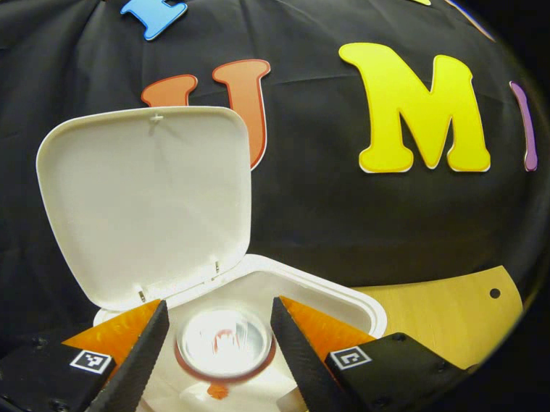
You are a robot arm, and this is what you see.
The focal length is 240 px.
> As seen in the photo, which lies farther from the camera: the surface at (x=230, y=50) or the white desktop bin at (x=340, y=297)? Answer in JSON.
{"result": "surface at (x=230, y=50)"}
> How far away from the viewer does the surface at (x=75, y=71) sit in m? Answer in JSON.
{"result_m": 0.391}
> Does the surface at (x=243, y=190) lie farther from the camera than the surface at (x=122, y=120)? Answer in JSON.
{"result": true}
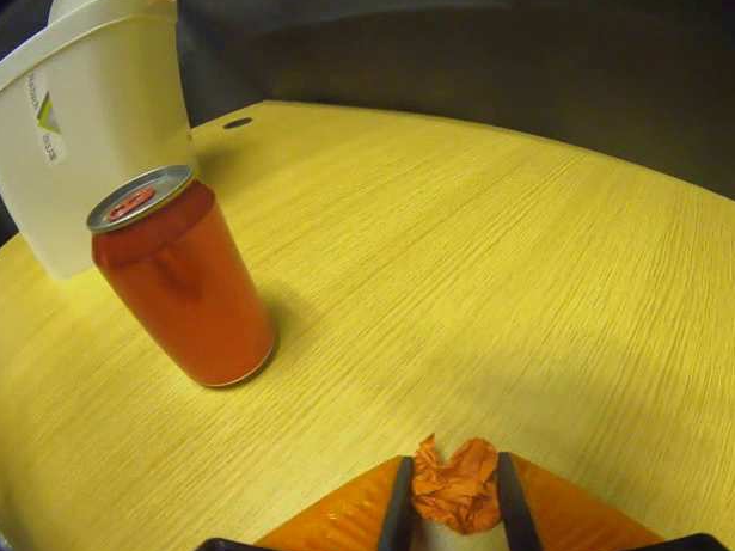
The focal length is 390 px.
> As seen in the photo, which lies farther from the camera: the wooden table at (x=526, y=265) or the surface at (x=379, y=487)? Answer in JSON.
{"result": "wooden table at (x=526, y=265)"}
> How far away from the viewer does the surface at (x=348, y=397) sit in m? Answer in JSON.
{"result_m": 0.168}
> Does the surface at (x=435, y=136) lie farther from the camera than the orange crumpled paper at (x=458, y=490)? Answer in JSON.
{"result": true}
